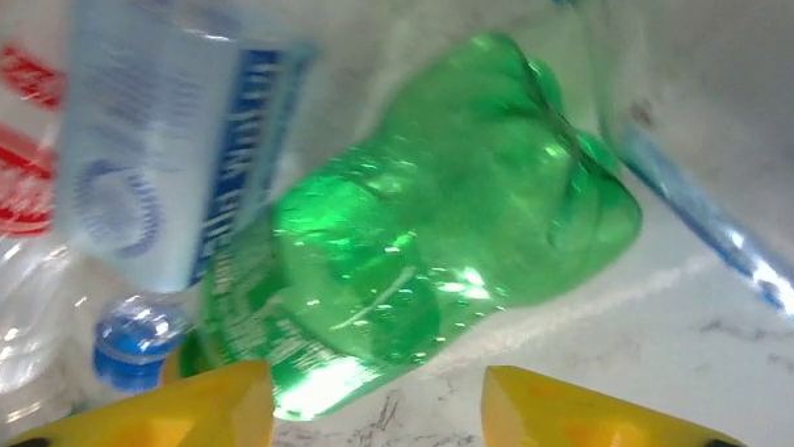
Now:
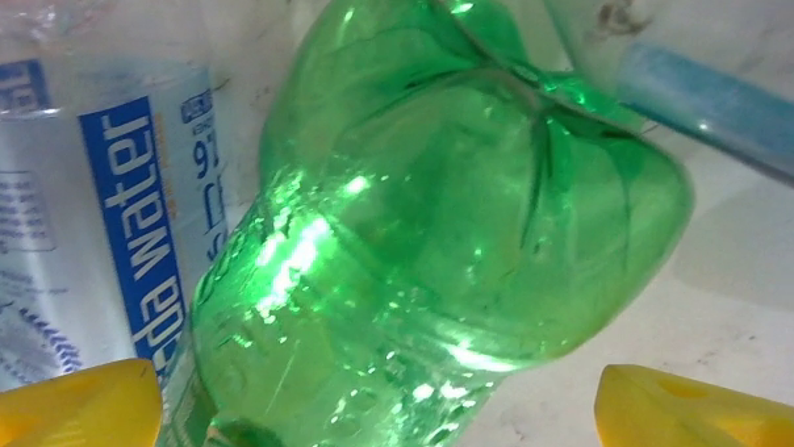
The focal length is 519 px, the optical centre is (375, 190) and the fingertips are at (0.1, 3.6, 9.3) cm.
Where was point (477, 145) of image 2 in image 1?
[535, 158]
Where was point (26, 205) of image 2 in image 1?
[176, 100]
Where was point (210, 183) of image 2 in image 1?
[283, 127]
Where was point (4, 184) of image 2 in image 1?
[166, 80]
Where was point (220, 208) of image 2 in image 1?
[279, 149]
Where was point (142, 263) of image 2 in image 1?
[228, 170]
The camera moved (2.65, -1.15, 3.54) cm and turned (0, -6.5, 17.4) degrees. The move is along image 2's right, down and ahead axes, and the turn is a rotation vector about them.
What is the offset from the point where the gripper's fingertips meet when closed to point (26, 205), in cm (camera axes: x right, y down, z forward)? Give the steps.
Same point in image 1: (176, 100)
Lens distortion: small
With the camera's turn undone = (176, 100) rotated by (0, 6.5, -17.4) degrees = (223, 156)
Shift in x = 223 − 26 = 197 px
Pixels from centre = 223 − 375 = -152 px
Depth = (focal length × move right − pixels from centre × move ahead) / shift = (519 × 2.65 − (-152) × 3.54) / 197 = (1375.35 − (-538.08)) / 197 = 1913.43 / 197 = 9.7 cm
Right of the camera = (x − centre x) × depth / focal length = (26 − 375) × 9.7 / 519 = -6.5 cm
Down from the camera = (y − centre y) × depth / focal length = (205 − 190) × 9.7 / 519 = 0.3 cm
Offset = (right, down, depth) − fingertips = (-6.5, 0.3, 9.7) − (0.1, 3.6, 9.3) = (-6.6, -3.3, 0.4) cm
Would the fingertips close on that exact spot? no
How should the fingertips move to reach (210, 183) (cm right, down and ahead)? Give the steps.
Same point in image 1: (283, 127)
Lens distortion: small
With the camera's turn undone = (283, 127) rotated by (0, 6.5, -17.4) degrees = (328, 149)
Shift in x = 328 − 210 = 118 px
Pixels from centre = 328 − 375 = -47 px
Depth = (focal length × move right − pixels from centre × move ahead) / shift = (519 × 2.65 − (-47) × 3.54) / 118 = (1375.35 − (-166.38)) / 118 = 1541.73 / 118 = 13.1 cm
Right of the camera = (x − centre x) × depth / focal length = (210 − 375) × 13.1 / 519 = -4.2 cm
Down from the camera = (y − centre y) × depth / focal length = (183 − 190) × 13.1 / 519 = -0.2 cm
Offset = (right, down, depth) − fingertips = (-4.2, -0.2, 13.1) − (0.1, 3.6, 9.3) = (-4.3, -3.8, 3.8) cm
Would the fingertips close on that exact spot? no
